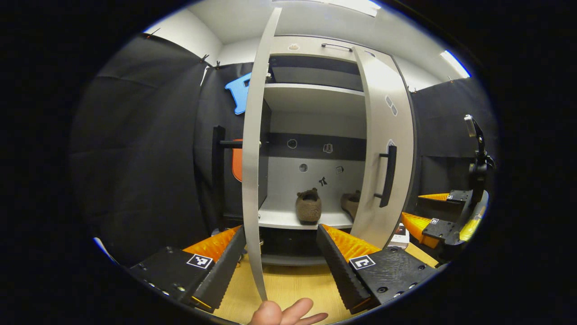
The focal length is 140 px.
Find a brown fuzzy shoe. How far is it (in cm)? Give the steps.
Position in the image: (305, 210)
Endpoints: (295, 206), (321, 206)
Size in pixels = 321 - 295 = 26 px
True size ≈ 8.1 cm
Depth = focal length × true size / size in pixels = 140 × 8.1 / 26 = 43.6 cm
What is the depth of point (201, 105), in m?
1.021
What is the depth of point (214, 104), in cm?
103.1
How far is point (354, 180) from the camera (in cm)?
65.8
